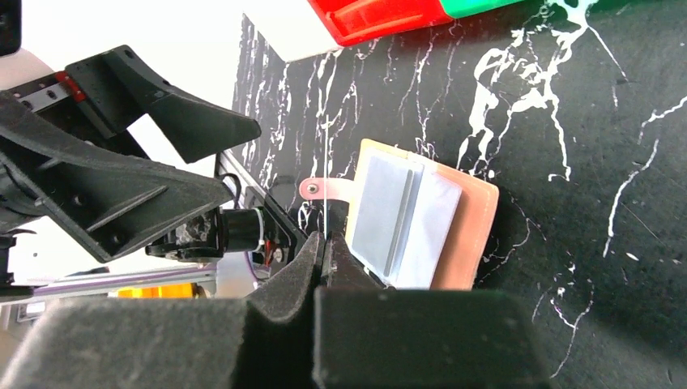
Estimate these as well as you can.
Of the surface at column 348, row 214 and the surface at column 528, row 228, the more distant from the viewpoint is the surface at column 348, row 214.
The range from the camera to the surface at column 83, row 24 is 56.2 cm.
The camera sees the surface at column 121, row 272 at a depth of 68.2 cm.
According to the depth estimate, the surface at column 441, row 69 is 24.2 cm from the camera.
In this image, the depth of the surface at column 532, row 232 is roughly 18.8 cm.
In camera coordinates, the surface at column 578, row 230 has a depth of 16.9 cm.
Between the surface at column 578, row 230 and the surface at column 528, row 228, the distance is 2.5 cm.
